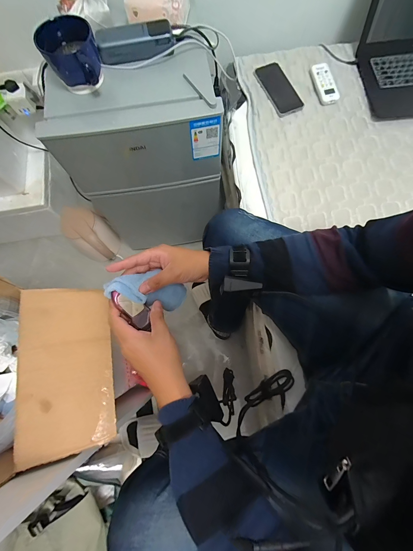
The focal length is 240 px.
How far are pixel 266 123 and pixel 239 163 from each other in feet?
0.454

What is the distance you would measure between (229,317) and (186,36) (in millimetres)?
729

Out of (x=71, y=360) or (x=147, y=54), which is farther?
(x=147, y=54)

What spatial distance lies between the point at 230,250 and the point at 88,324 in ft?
0.885

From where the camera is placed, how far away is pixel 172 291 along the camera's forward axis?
1.452ft

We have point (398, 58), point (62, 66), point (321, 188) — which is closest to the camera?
point (62, 66)

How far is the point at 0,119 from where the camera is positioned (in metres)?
0.826

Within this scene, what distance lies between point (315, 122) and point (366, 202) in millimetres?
266

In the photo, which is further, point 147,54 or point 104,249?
point 104,249

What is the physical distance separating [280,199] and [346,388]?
1.437 feet

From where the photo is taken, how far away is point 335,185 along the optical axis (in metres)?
0.620

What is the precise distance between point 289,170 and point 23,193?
94.6 cm

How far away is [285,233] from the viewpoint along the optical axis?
49.7cm

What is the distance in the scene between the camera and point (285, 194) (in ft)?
2.011

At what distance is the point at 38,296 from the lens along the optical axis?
1.228ft

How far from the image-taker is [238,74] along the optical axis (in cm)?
69.5

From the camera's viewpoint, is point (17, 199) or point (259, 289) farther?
point (17, 199)

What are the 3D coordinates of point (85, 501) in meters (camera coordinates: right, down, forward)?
(-0.300, 0.560, 0.596)

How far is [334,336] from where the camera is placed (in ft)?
1.442

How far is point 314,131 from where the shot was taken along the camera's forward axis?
653mm

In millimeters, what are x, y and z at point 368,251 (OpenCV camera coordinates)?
(239, -35, 353)

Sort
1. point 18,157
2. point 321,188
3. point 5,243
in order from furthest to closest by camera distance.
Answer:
point 5,243
point 18,157
point 321,188

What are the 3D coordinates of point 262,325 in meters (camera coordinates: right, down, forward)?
(0.132, 0.118, 0.569)
